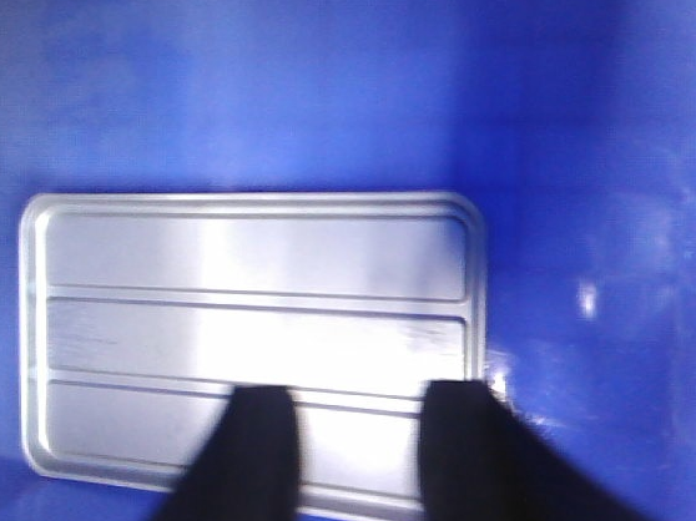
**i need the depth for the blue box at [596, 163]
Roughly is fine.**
About 0.24 meters

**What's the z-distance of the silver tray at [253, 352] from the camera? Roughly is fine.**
About 0.28 meters

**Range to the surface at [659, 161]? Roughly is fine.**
About 0.23 meters

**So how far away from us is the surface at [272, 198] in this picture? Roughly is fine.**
About 0.27 meters

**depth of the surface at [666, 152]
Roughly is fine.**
About 0.23 meters

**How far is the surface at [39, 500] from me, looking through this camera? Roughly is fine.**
About 0.30 meters

